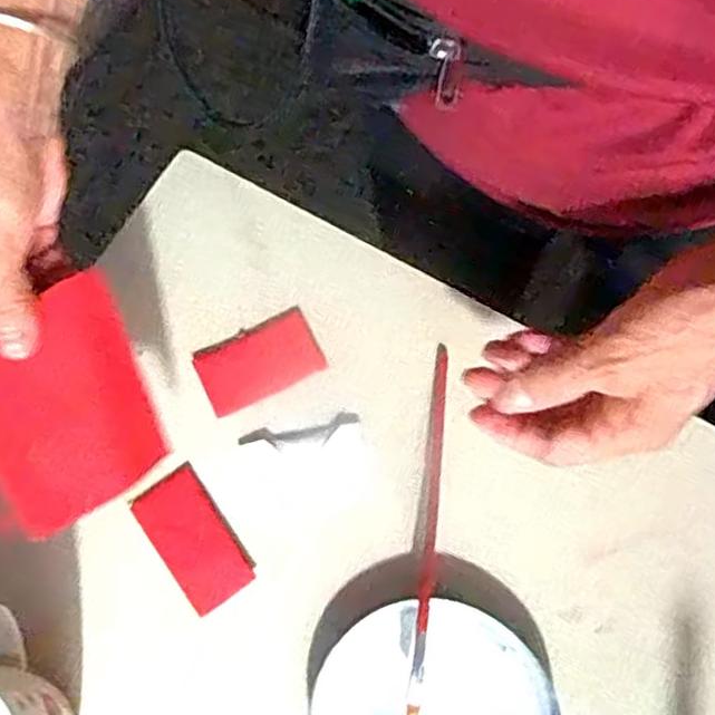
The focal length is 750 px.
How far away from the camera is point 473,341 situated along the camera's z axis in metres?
0.457

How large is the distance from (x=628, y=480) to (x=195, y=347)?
0.267m

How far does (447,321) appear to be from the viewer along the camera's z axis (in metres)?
0.464

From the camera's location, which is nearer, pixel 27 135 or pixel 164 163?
pixel 27 135

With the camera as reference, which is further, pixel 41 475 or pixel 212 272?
pixel 212 272

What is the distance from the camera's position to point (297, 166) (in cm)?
52.0

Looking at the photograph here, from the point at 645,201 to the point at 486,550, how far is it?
201 millimetres

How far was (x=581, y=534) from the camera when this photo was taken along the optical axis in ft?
1.360

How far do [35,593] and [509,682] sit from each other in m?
0.264

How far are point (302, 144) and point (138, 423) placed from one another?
0.234 metres

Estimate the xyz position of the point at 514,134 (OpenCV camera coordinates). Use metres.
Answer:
(0.074, -0.105, 0.357)

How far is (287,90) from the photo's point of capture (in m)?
0.510

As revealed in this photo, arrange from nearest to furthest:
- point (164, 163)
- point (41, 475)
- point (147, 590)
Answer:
1. point (41, 475)
2. point (147, 590)
3. point (164, 163)

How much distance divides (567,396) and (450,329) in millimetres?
133

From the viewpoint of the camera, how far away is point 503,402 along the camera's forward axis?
358 mm

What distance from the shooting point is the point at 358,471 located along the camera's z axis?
436mm

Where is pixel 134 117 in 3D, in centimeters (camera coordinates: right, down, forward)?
(-14.7, -15.8, 49.0)

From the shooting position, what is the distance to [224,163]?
51.5 cm

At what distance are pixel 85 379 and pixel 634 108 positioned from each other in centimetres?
28.7

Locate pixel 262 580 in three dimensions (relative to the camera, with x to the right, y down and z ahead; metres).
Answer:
(-0.054, 0.127, 0.418)

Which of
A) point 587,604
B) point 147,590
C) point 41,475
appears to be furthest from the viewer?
point 147,590

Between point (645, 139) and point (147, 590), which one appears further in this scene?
point (147, 590)

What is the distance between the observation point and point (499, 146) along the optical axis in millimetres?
372
